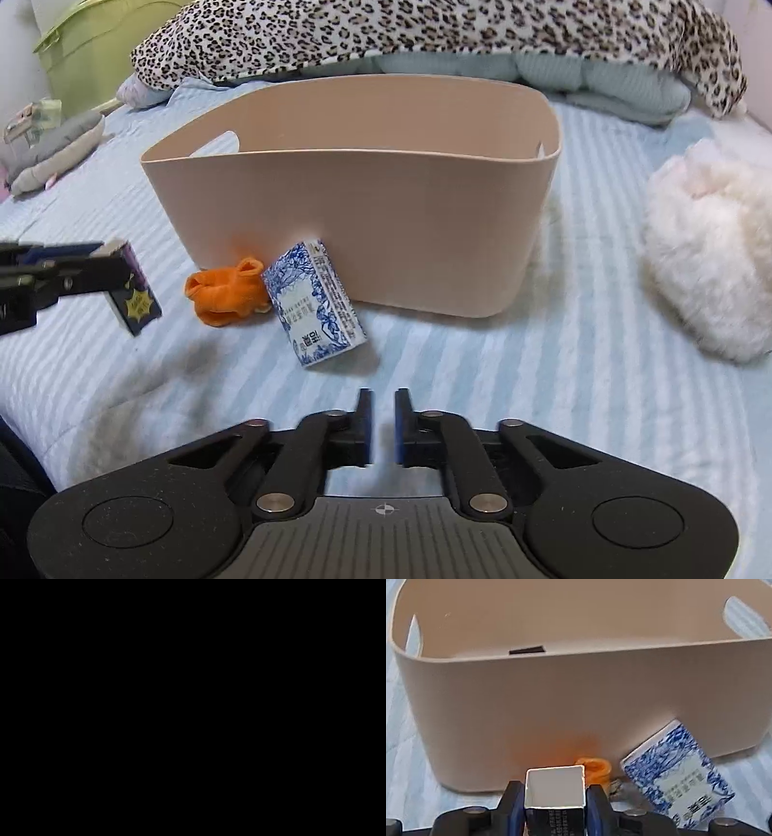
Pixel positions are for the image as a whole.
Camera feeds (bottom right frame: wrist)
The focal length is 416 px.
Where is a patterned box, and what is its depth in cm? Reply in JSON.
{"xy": [678, 781], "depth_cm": 24.4}
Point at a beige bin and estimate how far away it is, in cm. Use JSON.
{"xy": [600, 714], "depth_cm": 24.2}
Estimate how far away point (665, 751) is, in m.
0.243
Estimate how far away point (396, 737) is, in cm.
31.2
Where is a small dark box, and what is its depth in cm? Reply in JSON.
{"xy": [555, 821], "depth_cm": 13.0}
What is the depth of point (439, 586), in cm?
35.7
